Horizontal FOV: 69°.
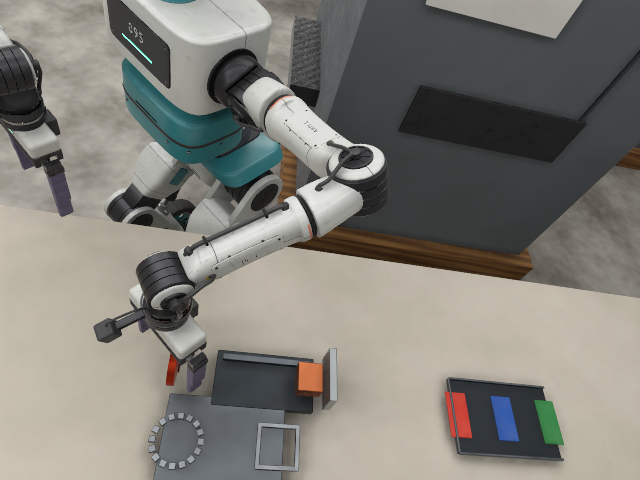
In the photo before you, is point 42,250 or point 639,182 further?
point 639,182

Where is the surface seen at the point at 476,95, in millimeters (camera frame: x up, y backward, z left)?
(443, -1437, -480)

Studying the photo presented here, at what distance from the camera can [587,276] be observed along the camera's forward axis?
7.720 ft

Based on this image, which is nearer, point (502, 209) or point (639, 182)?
point (502, 209)

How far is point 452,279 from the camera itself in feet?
3.656

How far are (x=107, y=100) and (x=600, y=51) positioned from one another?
202.9 centimetres

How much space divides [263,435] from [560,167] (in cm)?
144.0

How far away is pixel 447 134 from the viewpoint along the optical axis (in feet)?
5.082

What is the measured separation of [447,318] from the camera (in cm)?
104.7

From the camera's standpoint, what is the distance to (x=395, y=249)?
201.1 cm

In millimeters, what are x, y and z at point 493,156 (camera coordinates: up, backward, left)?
(293, -1645, -609)

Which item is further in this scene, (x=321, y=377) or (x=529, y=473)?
(x=529, y=473)

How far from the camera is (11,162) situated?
1.913 meters

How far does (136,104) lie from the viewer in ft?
3.442

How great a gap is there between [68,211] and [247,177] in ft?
1.507

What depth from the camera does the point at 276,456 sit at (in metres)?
0.779

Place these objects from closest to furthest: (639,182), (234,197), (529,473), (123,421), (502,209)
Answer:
(123,421) < (529,473) < (234,197) < (502,209) < (639,182)

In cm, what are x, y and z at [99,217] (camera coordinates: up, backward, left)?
(9.0, -186.8, 87.9)

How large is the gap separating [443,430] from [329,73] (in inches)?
47.17

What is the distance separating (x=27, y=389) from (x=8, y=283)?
0.208 m

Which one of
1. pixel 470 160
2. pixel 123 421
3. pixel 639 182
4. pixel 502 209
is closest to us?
pixel 123 421

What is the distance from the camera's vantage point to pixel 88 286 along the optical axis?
88.8 cm

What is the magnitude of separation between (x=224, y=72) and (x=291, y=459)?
2.259 feet
